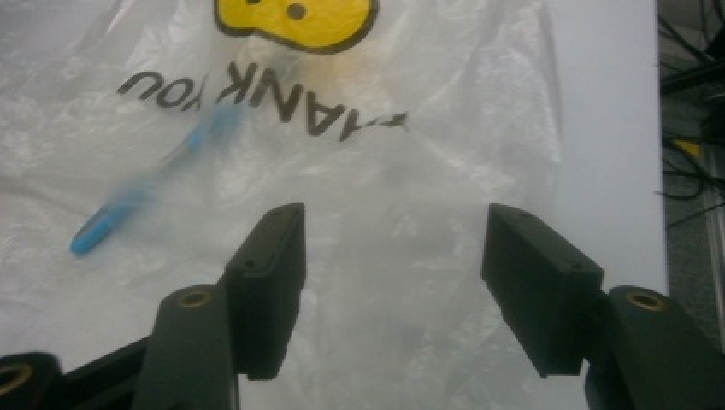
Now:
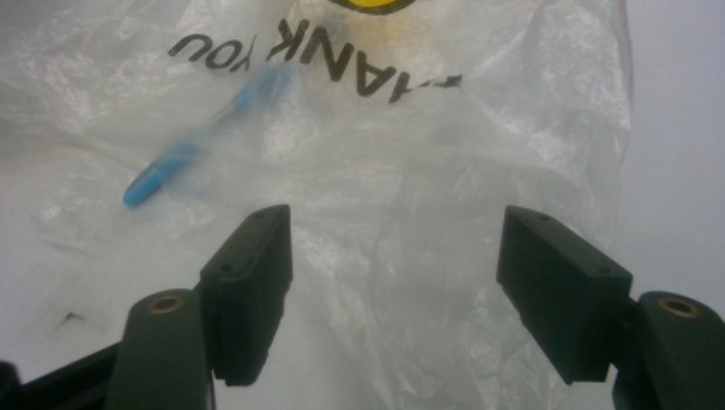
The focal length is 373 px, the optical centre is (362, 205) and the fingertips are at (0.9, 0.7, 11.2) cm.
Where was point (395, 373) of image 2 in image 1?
out of view
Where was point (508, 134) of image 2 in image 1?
[452, 168]
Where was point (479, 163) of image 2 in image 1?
[418, 208]
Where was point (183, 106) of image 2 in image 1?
[133, 148]
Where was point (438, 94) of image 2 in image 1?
[384, 133]
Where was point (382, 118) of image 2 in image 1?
[331, 158]
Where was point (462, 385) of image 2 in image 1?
out of view
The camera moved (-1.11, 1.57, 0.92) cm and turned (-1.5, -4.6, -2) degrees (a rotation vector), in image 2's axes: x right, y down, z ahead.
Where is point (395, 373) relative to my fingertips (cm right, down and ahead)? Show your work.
Match in image 1: out of view, so can't triangulate
Estimated depth ≈ 14.8 cm
Right of the camera = (x − centre x) × depth ÷ focal length = (395 − 362) × 14.8 ÷ 373 = 1.3 cm
Down from the camera = (y − centre y) × depth ÷ focal length = (373 − 205) × 14.8 ÷ 373 = 6.7 cm
From the fingertips = (right, down, depth) − fingertips = (1.3, 6.7, 14.8) − (0.9, 0.7, 11.2) = (0.4, 6.0, 3.6) cm
If I closed now, would that point be between the fingertips? no
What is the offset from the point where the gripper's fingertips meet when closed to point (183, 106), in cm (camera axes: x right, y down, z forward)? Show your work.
Match in image 1: (133, 148)
Lens distortion: small
Without the rotation = (133, 148) rotated by (1.5, 4.6, 2) degrees = (174, 134)
Shift in y = 134 − 106 = 28 px
Pixels from centre = 134 − 205 = -71 px
Depth = (focal length × move down − pixels from centre × move ahead) ÷ shift = (373 × 1.57 − (-71) × 0.92) ÷ 28 = (585.61 − (-65.32)) ÷ 28 = 650.93 ÷ 28 = 23.2 cm
Right of the camera = (x − centre x) × depth ÷ focal length = (183 − 362) × 23.2 ÷ 373 = -11.1 cm
Down from the camera = (y − centre y) × depth ÷ focal length = (106 − 205) × 23.2 ÷ 373 = -6.2 cm
From the fingertips = (right, down, depth) − fingertips = (-11.1, -6.2, 23.2) − (0.9, 0.7, 11.2) = (-12.0, -6.9, 12.0) cm
If I closed now, would that point be between the fingertips? no
